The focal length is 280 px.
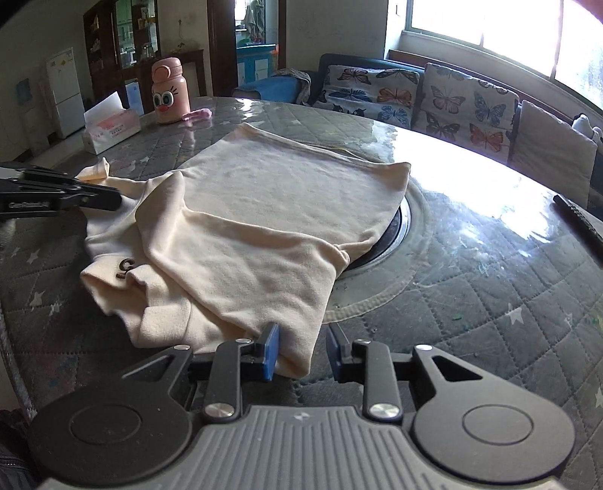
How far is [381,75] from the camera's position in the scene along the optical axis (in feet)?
4.530

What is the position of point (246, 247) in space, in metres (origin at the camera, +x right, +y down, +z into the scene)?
(-0.046, -0.012, 0.234)

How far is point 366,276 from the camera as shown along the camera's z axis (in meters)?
0.230

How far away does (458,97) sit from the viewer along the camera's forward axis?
1.213 m

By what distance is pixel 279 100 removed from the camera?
141.4 centimetres

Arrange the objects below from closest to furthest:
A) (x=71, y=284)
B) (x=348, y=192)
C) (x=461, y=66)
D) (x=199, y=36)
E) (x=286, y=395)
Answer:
(x=286, y=395)
(x=71, y=284)
(x=348, y=192)
(x=461, y=66)
(x=199, y=36)

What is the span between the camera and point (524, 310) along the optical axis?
20.2 cm

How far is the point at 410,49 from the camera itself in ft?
5.637

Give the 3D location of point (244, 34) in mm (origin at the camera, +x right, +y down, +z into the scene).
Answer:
(-779, -3088, 2833)

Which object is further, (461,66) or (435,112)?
(461,66)

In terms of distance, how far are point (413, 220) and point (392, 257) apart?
0.224ft

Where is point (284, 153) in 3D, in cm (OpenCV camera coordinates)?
(-2.4, -15.6, 38.6)

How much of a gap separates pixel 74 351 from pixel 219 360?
0.188 meters

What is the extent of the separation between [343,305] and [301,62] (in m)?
2.200

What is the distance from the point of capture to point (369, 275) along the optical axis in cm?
23.1

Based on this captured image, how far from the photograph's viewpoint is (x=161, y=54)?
2204mm

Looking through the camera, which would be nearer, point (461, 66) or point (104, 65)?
point (461, 66)

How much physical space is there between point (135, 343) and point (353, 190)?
0.909 feet

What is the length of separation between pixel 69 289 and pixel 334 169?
346 mm

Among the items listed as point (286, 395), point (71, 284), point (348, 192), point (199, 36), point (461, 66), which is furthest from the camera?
point (199, 36)

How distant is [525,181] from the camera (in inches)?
15.44

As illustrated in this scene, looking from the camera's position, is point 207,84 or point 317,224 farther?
point 207,84

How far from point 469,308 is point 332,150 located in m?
0.302
